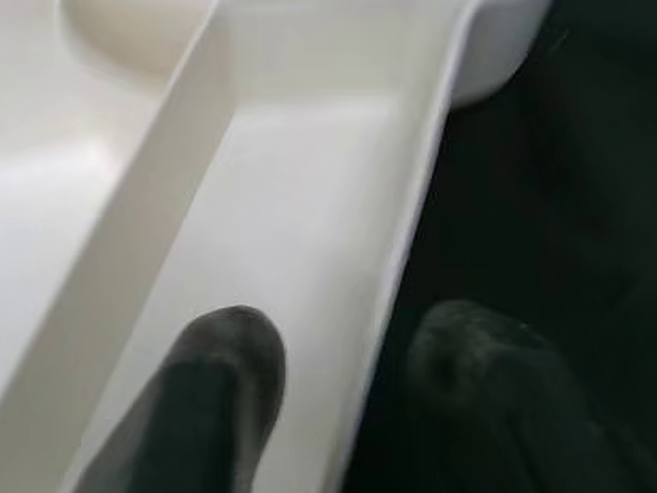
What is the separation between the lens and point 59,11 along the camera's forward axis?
19.5 centimetres

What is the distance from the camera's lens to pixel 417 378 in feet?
0.31

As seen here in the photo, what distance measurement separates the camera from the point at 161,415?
0.209 ft

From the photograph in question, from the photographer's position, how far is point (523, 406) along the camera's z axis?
6.8 centimetres

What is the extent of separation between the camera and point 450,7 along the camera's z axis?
0.19 metres

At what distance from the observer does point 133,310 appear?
16.1 centimetres

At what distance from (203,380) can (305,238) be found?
105mm

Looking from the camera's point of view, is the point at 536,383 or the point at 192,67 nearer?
the point at 536,383

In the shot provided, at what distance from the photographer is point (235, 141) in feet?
0.66

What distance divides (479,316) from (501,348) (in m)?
0.01

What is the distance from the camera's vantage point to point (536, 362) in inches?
2.84

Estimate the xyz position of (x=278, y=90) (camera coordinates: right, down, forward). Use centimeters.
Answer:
(-1.6, -4.8, 20.6)

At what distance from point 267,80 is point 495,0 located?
0.230 feet

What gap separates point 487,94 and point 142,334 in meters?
0.13

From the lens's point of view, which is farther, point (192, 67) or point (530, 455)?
point (192, 67)

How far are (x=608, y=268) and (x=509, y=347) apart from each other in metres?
0.11

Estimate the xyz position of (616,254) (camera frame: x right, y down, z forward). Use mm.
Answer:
(77, 3, 176)

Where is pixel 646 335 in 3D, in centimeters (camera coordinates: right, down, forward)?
(7.8, 2.2, 16.1)

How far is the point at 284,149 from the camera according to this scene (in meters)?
0.20
